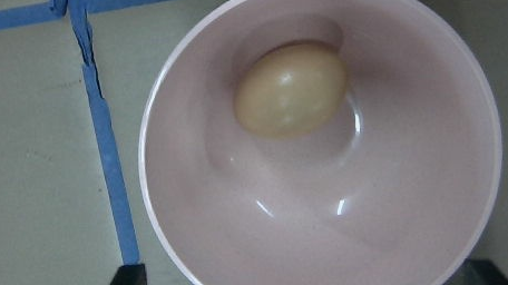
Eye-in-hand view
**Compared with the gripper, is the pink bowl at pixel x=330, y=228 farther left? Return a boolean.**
False

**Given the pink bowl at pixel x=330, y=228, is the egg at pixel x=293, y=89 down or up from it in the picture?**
Up.

